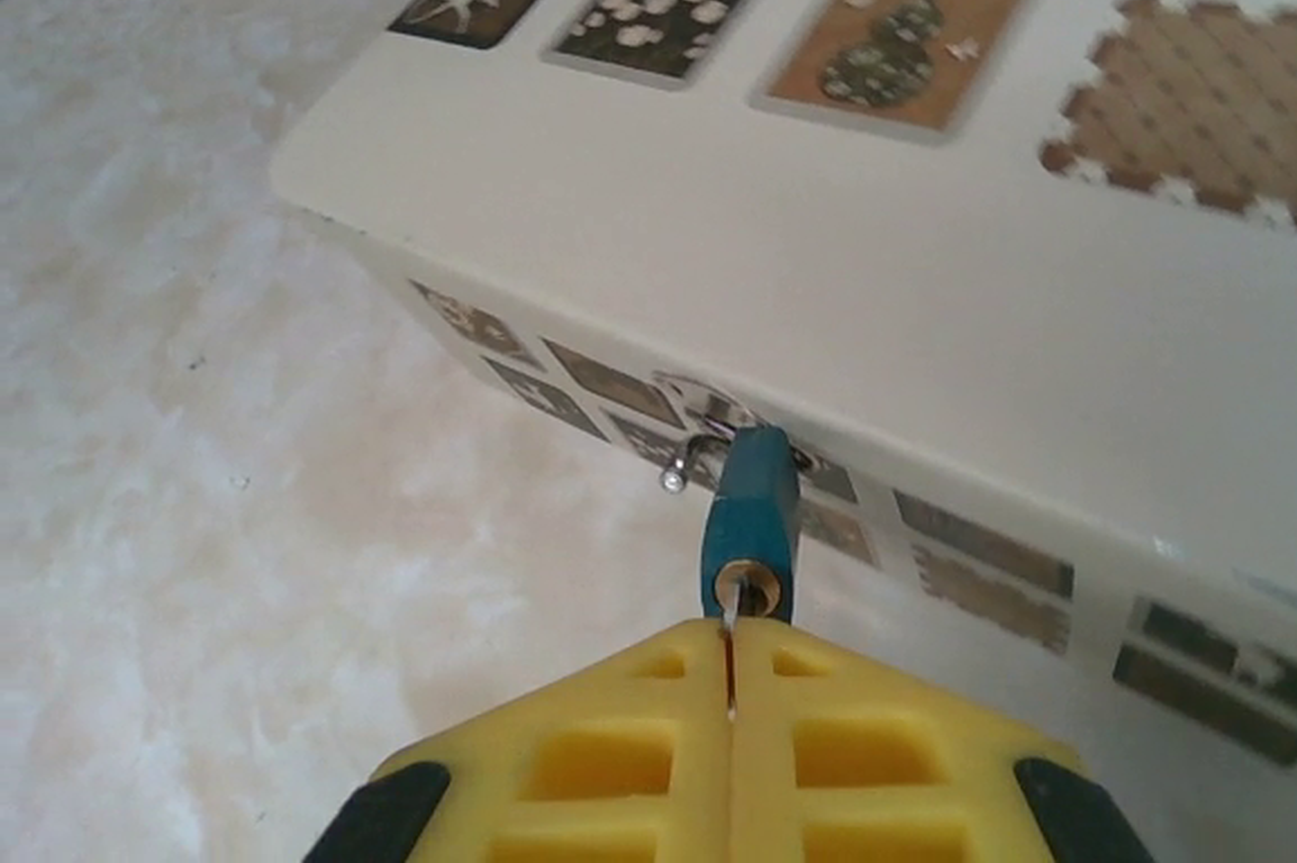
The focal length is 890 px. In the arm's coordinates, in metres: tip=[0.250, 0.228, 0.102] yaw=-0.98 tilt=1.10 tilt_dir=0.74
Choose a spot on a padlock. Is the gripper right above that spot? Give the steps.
Padlock: at (751, 497)
Spot straight below the gripper: (752, 691)
Offset right in the image ≈ 0.003 m
Offset up in the image ≈ 0.020 m
Image right, in the arm's axes = (cos(yaw), sin(yaw)) = (cos(-0.98), sin(-0.98)) = (0.557, -0.830)
Image up, in the arm's axes = (-sin(yaw), cos(yaw)) = (0.830, 0.557)
Move = offset right * image right + offset up * image up = 0.003 * (0.557, -0.830) + 0.020 * (0.830, 0.557) = (0.018, 0.009) m
Target = tip + move = (0.250, 0.228) + (0.018, 0.009) = (0.268, 0.237) m
Distance to move = sqrt(0.018^2 + 0.009^2) = 0.02012 m
Lined up (within 0.02 m)? 0.02012 >= 0.02, so no
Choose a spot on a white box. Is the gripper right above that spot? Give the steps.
White box: at (900, 302)
Spot straight below the gripper: (752, 691)
Offset right in the image ≈ 0.023 m
Offset up in the image ≈ 0.048 m
Image right, in the arm's axes = (cos(yaw), sin(yaw)) = (cos(-0.98), sin(-0.98)) = (0.557, -0.830)
Image up, in the arm's axes = (-sin(yaw), cos(yaw)) = (0.830, 0.557)
Move = offset right * image right + offset up * image up = 0.023 * (0.557, -0.830) + 0.048 * (0.830, 0.557) = (0.053, 0.008) m
Target = tip + move = (0.250, 0.228) + (0.053, 0.008) = (0.303, 0.236) m
Distance to move = sqrt(0.053^2 + 0.008^2) = 0.054 m
Lined up (within 0.02 m)? 0.054 >= 0.02, so no
